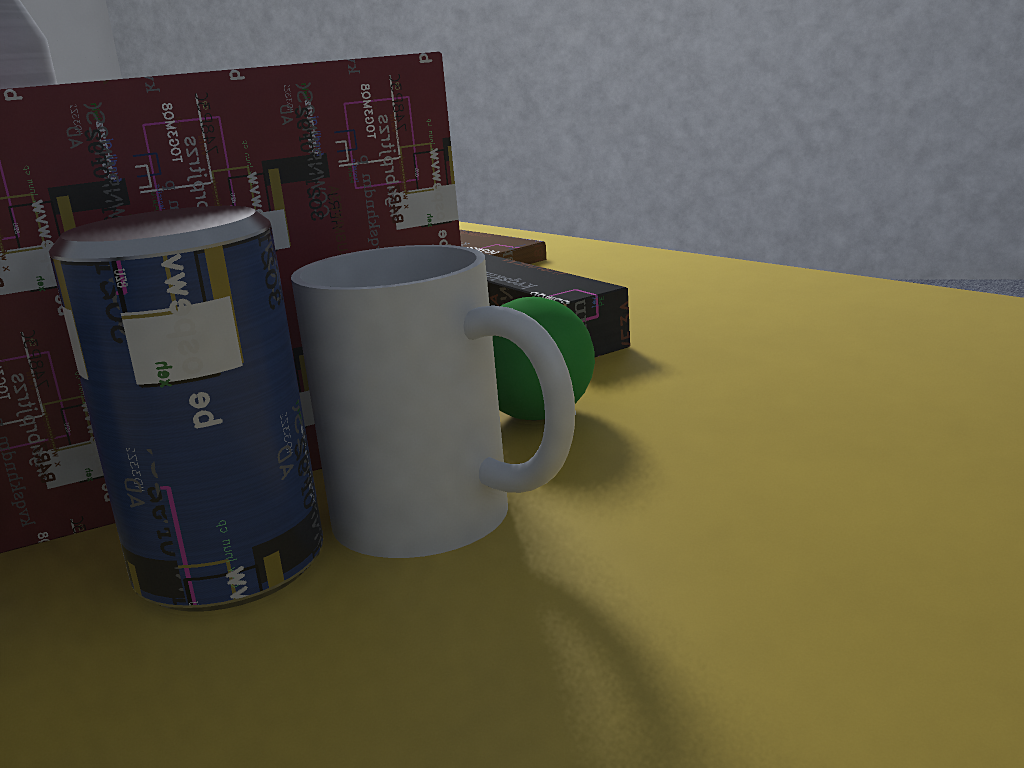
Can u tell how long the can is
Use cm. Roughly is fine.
About 13 cm

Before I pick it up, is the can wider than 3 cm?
Yes

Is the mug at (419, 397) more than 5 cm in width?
Yes

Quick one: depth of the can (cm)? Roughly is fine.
About 28 cm

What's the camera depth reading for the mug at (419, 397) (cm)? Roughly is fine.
About 31 cm

